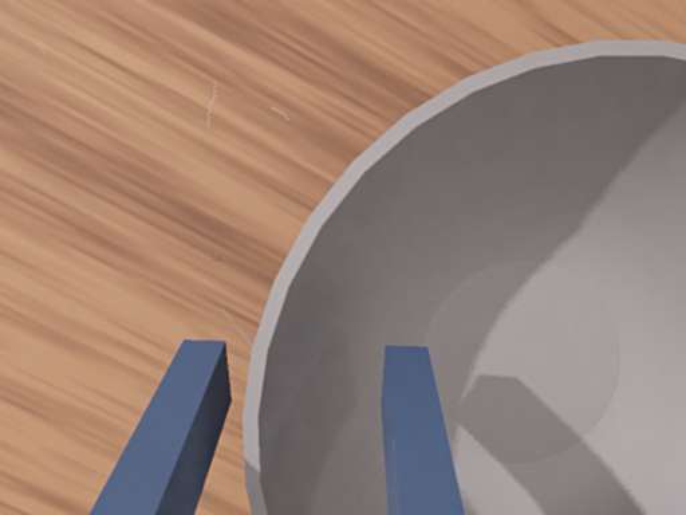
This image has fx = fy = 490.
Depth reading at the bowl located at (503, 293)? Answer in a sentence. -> Judging by eye, the bowl located at (503, 293) is 5.9 inches from the camera.
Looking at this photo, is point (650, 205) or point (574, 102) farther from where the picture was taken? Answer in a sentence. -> Of point (650, 205) and point (574, 102), the more distant from the viewpoint is point (650, 205).
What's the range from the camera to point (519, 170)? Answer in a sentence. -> In this image, the depth of point (519, 170) is roughly 5.3 inches.
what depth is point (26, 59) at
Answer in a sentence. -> The camera is separated from point (26, 59) by 5.5 inches.
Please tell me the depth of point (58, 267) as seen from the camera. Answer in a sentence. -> From the lens, point (58, 267) is about 5.7 inches away.
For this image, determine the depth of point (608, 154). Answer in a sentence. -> From the lens, point (608, 154) is about 5.1 inches away.
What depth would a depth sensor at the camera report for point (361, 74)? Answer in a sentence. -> Point (361, 74) lies at roughly 5.8 inches from the camera.
